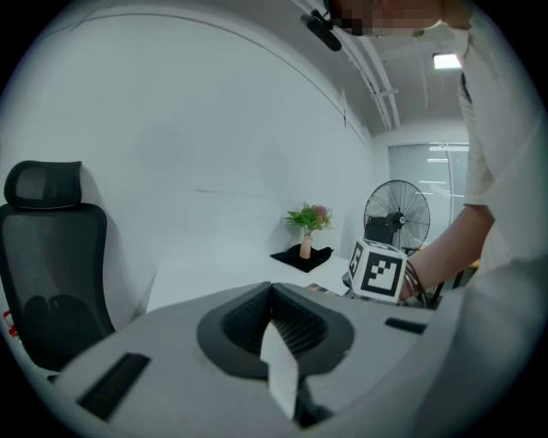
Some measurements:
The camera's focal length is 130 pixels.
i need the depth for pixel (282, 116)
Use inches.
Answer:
25.7
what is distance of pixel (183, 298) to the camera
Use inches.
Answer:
11.0
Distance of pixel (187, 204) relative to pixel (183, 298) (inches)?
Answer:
12.9
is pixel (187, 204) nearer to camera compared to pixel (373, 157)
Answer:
yep
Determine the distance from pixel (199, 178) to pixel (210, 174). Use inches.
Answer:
1.8
